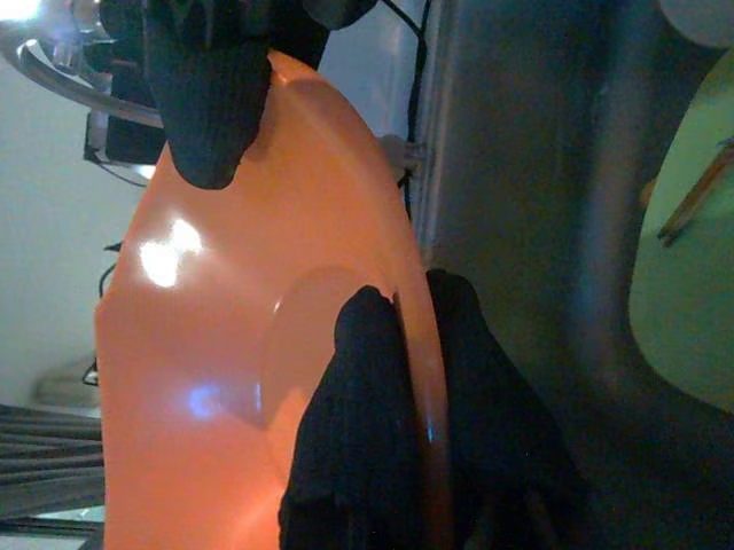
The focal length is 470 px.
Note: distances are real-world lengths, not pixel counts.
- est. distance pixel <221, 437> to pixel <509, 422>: 7.2 in.
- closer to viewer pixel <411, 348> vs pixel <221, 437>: Pixel <411, 348>.
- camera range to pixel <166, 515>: 8.0 in.
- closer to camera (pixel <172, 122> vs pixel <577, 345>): Pixel <172, 122>.
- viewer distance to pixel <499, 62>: 16.6 in.
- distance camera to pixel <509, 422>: 2.4 in.
